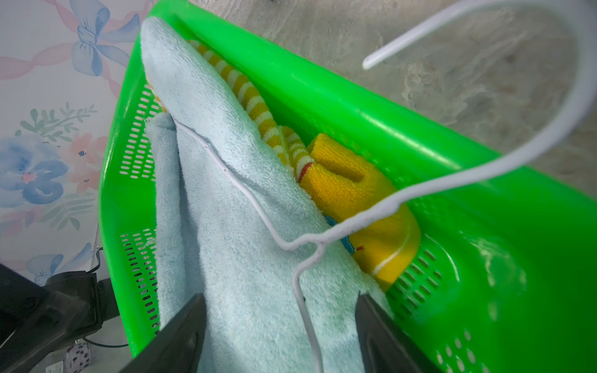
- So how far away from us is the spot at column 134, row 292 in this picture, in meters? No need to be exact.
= 0.22
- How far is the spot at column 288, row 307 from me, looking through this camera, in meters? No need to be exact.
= 0.12
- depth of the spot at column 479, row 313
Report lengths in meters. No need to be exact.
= 0.11
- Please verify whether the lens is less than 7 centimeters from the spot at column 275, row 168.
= no
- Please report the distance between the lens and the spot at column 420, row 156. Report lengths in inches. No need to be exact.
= 3
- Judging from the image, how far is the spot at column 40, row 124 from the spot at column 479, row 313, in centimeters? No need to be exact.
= 71
